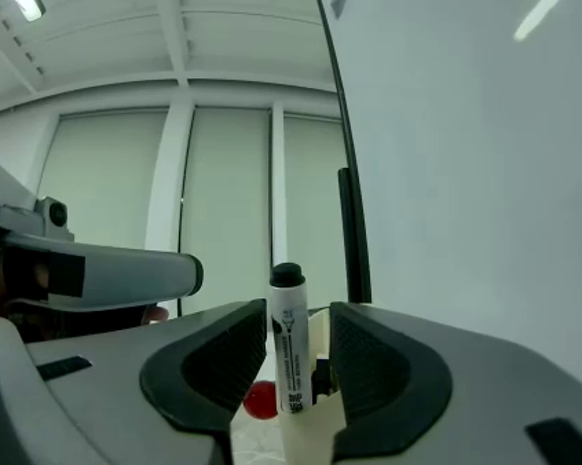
the spot at (160,248) depth from viewpoint (meters) = 1.47
distance from camera to the spot at (259,132) (meters) = 1.90
the black-capped marker @ (288,341) z distance from camera (meters) = 0.10
